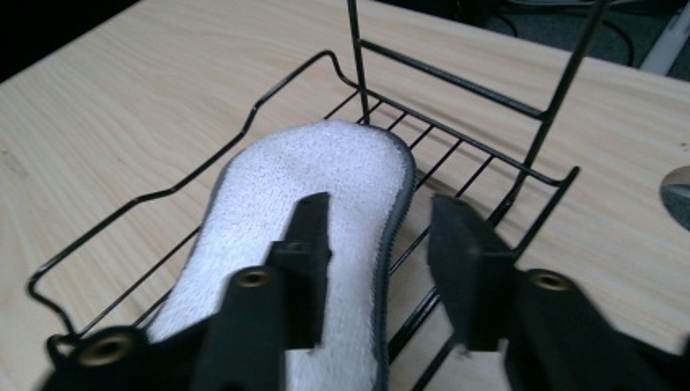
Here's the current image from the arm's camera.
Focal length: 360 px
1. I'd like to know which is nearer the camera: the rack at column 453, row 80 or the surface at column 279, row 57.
The rack at column 453, row 80
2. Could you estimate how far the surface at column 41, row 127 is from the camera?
305 mm
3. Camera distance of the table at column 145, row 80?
320 mm
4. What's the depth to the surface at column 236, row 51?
322 mm
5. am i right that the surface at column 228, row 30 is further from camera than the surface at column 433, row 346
Yes
